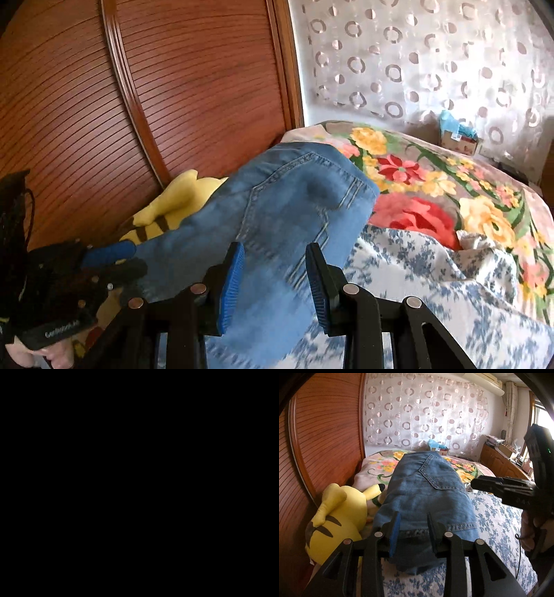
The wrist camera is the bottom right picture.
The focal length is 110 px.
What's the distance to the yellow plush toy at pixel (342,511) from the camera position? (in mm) 314 millimetres
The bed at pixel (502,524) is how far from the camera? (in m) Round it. 0.24 metres
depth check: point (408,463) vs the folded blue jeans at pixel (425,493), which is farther point (408,463)
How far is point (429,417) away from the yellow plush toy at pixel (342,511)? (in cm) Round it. 177 centimetres
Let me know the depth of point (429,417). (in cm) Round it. 145 centimetres
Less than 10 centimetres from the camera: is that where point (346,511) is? no
